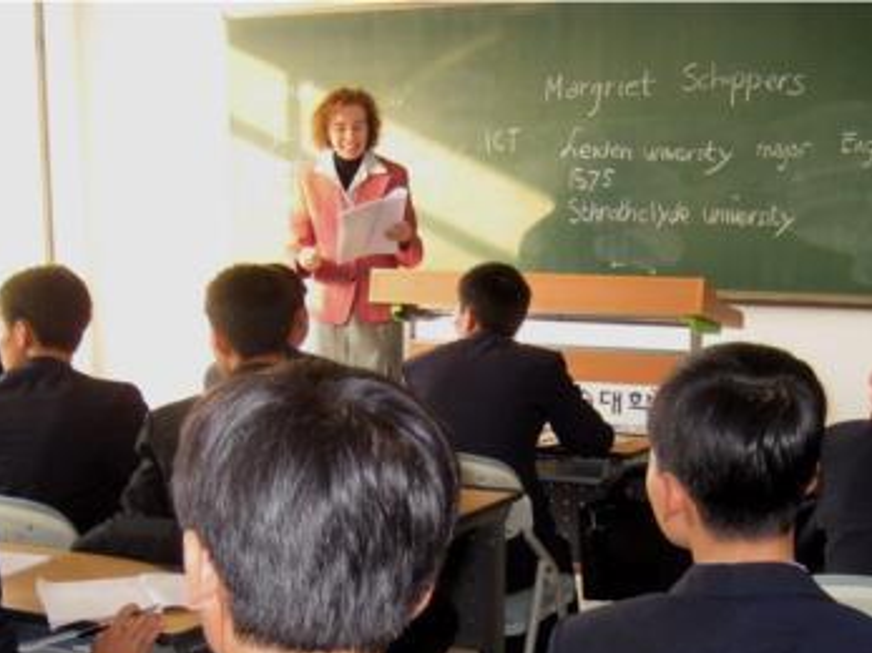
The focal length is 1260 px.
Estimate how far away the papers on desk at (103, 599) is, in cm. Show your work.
Opposite edges: (40, 605), (186, 593)
Actual size ≈ 23.4 cm
Apparent size = √((186 − 40)² + (605 − 593)²) = 146 px
Depth = focal length × actual size / apparent size = 1260 × 23.4 / 146 = 201.9 cm
